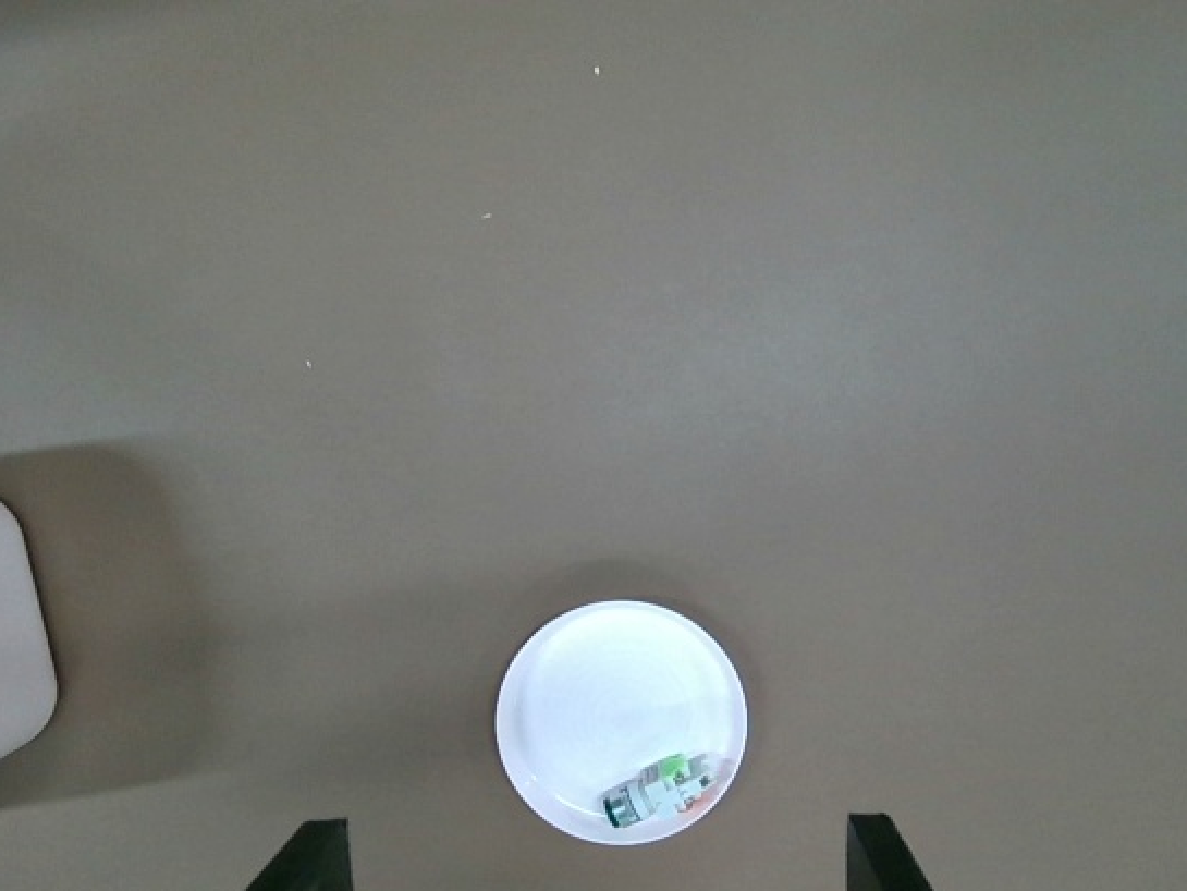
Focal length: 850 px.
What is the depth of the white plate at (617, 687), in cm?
63.1
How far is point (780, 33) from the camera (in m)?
0.595
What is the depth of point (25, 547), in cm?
60.8
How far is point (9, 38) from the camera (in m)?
0.587
